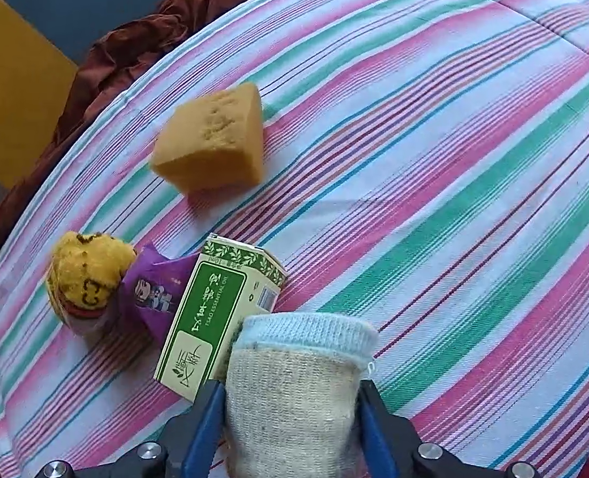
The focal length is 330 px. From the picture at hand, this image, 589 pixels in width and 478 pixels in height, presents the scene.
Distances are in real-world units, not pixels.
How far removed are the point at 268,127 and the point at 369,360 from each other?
0.16 metres

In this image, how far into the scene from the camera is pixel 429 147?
0.16 m

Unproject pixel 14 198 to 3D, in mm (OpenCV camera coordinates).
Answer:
(-368, -76, 319)

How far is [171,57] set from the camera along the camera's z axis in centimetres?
30.7

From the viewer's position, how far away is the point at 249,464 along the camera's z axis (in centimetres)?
8.6

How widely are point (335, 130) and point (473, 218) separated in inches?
3.65

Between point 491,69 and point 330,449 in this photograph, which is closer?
point 330,449

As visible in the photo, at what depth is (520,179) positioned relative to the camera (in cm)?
13.7

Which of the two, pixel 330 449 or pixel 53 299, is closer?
pixel 330 449

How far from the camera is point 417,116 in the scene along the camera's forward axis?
0.570 ft

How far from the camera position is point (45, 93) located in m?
0.59

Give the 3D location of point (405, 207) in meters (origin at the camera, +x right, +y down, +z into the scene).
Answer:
(0.053, -0.017, 0.153)

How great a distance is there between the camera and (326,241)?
0.16 m

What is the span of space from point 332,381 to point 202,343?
5.9 cm

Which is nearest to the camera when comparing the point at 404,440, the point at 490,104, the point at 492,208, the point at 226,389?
the point at 404,440

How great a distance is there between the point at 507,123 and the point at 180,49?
0.32 metres

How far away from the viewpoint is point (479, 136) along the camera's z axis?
6.12 inches

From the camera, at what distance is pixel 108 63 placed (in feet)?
1.33

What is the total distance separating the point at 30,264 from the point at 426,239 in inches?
13.76

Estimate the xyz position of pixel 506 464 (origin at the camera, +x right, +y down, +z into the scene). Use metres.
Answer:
(0.088, 0.085, 0.088)

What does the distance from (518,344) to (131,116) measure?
0.35 metres

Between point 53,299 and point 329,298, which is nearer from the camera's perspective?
point 329,298

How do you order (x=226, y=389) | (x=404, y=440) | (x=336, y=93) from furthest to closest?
(x=336, y=93) → (x=226, y=389) → (x=404, y=440)
